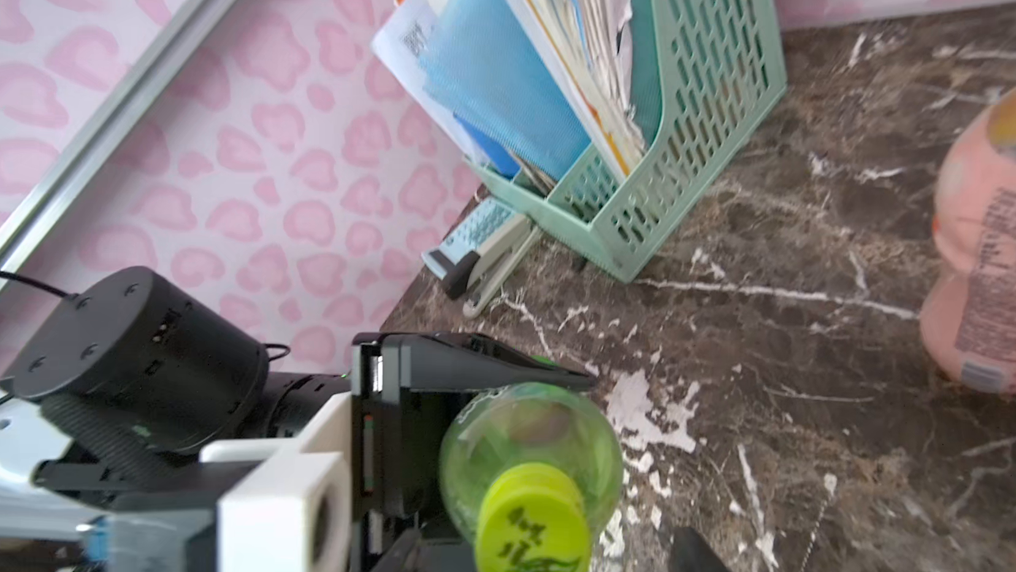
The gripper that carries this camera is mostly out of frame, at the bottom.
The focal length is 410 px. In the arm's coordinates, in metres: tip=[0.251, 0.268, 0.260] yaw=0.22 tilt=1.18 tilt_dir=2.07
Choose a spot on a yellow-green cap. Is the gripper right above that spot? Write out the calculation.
Yellow-green cap: pixel (534, 550)
Going straight down, the gripper lands at: (561, 556)
Error right in the picture ≈ -0.006 m
Error up in the picture ≈ 0.000 m
Picture right, in the arm's axes = (cos(yaw), sin(yaw)) = (cos(0.22), sin(0.22)) = (0.976, 0.218)
Picture up, in the arm's axes = (-sin(yaw), cos(yaw)) = (-0.218, 0.976)
Move = error right × picture right + error up × picture up = -0.006 × (0.976, 0.218) + 0.000 × (-0.218, 0.976) = (-0.006, -0.001) m
New position = tip + move = (0.251, 0.268) + (-0.006, -0.001) = (0.245, 0.267) m
Length of the move = √((-0.006)² + (-0.001)²) = 0.006 m
Lined up (within 0.02 m)? 0.006 < 0.02, so yes
